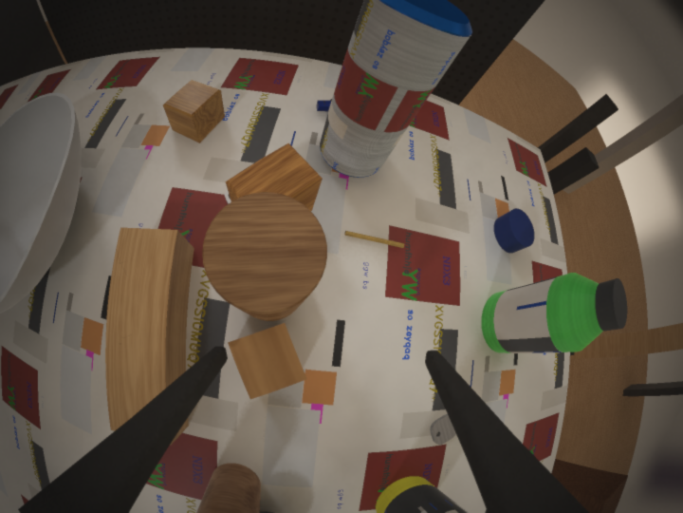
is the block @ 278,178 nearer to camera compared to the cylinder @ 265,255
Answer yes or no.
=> no
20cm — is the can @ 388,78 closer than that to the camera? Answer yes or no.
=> yes
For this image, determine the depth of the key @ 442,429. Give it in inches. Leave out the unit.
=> 6.3
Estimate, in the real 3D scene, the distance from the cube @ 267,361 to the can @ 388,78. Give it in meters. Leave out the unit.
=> 0.149
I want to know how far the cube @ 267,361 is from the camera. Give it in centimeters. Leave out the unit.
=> 12.3
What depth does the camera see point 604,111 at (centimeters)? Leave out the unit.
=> 93.8
